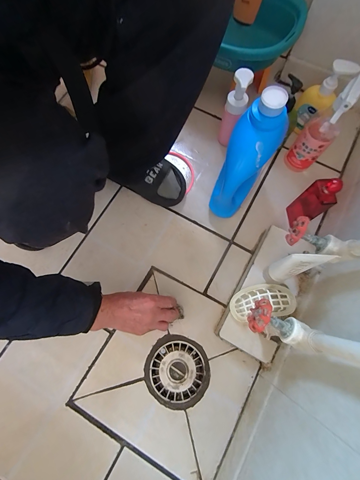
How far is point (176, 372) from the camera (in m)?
0.482
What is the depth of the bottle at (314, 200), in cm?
49.0
